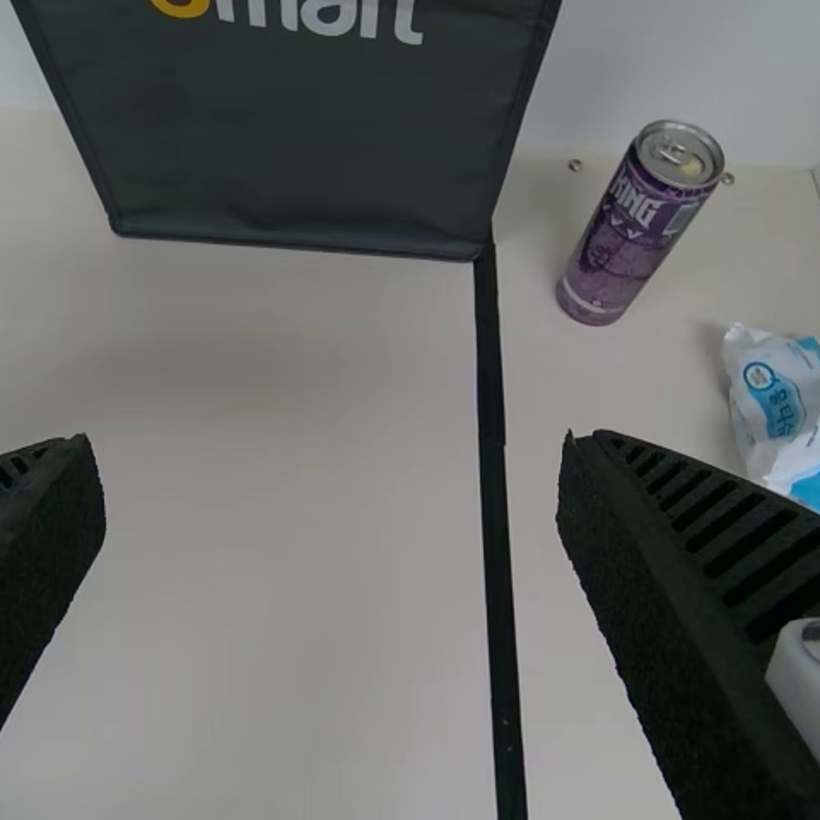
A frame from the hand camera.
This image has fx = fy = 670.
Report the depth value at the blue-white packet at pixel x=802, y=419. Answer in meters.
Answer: Estimated at 0.441 m.
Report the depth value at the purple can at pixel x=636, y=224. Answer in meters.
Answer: Estimated at 0.419 m.
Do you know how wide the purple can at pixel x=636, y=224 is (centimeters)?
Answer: Just about 5.6 cm.
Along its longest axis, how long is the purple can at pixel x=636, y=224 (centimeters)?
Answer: About 15.7 cm.
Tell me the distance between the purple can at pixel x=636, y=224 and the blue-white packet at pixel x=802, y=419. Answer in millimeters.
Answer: Just about 172 mm.
